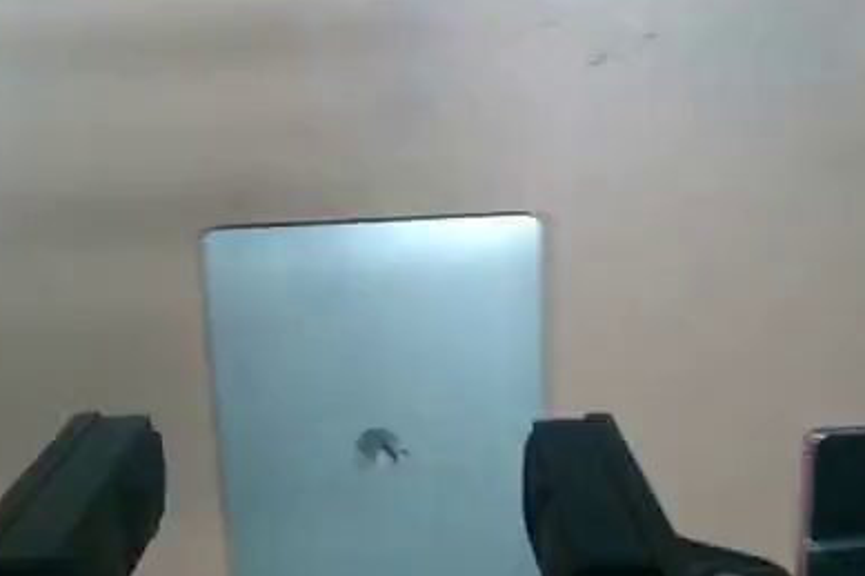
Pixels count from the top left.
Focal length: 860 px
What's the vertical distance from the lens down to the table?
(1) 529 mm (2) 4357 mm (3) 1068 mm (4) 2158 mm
(1)
